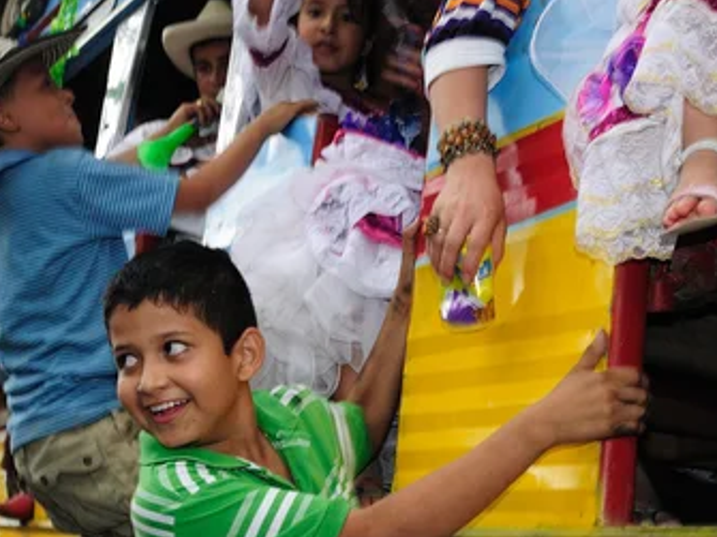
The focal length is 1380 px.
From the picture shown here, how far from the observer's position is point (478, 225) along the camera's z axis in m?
2.14

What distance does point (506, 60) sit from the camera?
2.37 meters

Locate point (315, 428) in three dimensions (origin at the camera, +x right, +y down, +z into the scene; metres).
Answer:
(-0.07, 0.27, 2.35)

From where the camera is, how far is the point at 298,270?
9.38 ft

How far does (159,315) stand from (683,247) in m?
0.87

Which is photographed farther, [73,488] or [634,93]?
[73,488]

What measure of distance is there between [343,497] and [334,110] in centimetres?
134

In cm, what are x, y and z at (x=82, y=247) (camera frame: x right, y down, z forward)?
(-62, -5, 317)

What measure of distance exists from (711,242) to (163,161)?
6.83ft

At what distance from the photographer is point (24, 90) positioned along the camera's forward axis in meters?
3.33

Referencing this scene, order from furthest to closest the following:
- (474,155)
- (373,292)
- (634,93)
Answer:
(373,292) → (474,155) → (634,93)

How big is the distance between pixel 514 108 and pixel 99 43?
3.05 metres

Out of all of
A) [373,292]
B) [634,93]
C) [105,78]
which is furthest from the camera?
[105,78]

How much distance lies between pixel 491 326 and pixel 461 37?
487mm

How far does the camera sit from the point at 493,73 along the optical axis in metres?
2.36

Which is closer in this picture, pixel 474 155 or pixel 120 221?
pixel 474 155

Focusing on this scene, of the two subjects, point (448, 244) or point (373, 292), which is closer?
point (448, 244)

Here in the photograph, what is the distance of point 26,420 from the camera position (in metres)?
3.12

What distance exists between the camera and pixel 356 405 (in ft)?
8.29

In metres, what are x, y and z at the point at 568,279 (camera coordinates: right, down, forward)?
(0.32, 0.02, 2.08)

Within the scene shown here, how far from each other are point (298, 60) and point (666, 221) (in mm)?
1806

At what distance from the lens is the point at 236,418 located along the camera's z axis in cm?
217

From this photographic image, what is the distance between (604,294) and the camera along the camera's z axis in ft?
6.53
